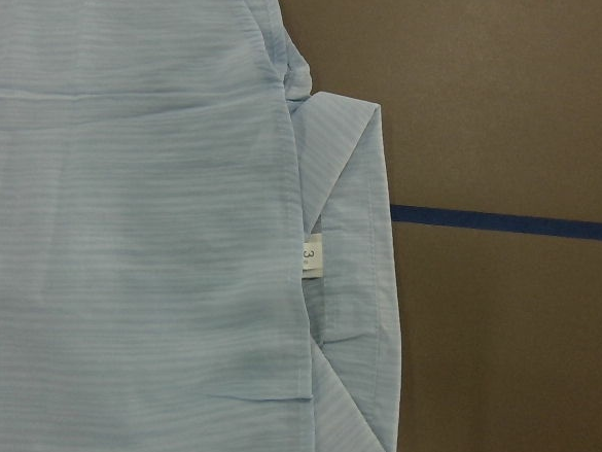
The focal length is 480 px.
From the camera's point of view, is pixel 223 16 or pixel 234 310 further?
pixel 223 16

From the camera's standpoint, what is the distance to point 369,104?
0.281 metres

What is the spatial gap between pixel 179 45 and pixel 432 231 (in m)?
0.195

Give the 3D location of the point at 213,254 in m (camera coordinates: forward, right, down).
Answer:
(0.277, -0.051, 0.017)

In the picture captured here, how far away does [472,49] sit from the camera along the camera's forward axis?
0.287m

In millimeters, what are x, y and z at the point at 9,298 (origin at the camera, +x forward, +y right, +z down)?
(282, -171, 42)

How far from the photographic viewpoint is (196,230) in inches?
11.06

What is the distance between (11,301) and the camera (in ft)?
0.925

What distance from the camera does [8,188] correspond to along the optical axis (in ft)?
0.970

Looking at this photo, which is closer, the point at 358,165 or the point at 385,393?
the point at 385,393

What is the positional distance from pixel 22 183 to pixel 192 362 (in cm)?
15.4

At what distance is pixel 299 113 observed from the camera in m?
0.286

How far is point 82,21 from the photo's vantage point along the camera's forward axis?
12.34 inches

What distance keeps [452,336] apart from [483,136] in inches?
4.60

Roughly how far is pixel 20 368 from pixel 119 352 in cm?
6.0

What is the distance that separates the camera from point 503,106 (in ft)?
0.915

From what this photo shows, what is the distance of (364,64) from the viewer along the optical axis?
292 millimetres

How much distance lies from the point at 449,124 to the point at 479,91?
2.7 centimetres

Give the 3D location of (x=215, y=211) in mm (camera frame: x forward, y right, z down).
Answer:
(282, -50, -8)

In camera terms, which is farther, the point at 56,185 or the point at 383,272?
the point at 56,185

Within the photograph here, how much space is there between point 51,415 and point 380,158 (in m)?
0.237
